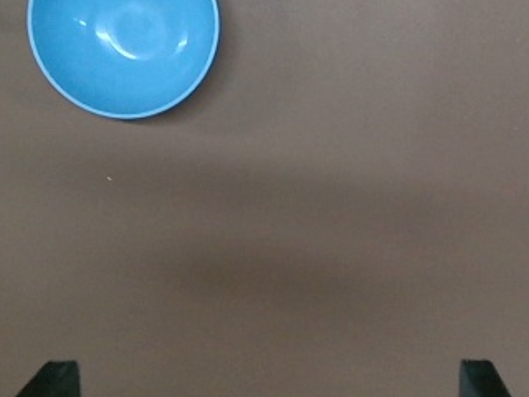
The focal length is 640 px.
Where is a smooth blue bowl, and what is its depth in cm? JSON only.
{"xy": [121, 4], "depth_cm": 48.2}
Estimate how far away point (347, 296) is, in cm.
53.0
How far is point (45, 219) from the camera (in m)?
0.517
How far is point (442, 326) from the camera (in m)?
0.535
